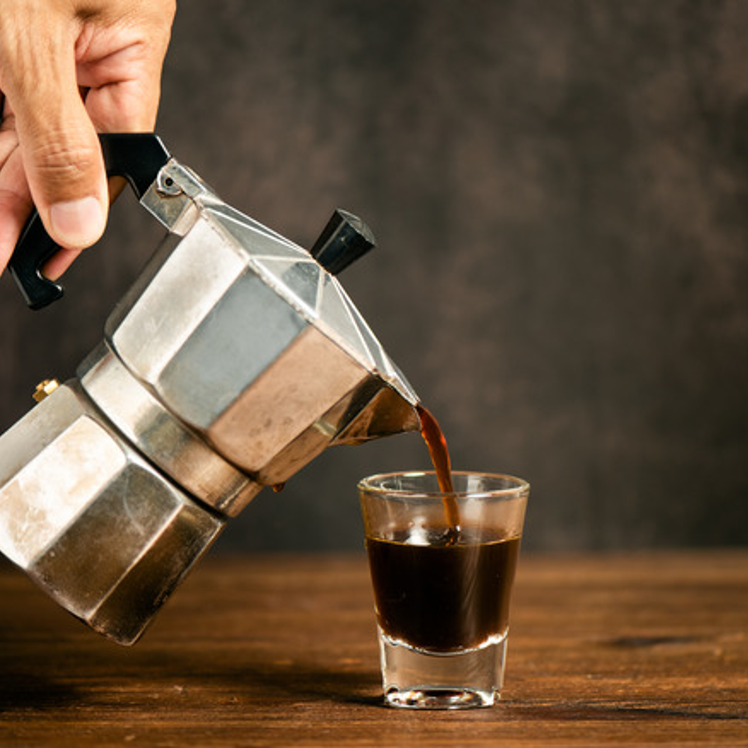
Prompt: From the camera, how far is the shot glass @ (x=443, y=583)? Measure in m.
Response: Close to 0.513 m.

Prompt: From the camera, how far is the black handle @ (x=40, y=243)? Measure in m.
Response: Close to 0.539 m.

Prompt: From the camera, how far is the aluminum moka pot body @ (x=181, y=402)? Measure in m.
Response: Close to 0.482 m.

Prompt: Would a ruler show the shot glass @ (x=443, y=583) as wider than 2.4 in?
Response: No.

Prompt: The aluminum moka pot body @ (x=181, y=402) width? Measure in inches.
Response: Close to 3.9 in.

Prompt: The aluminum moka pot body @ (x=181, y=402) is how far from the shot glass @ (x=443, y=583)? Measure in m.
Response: Estimated: 0.097 m.

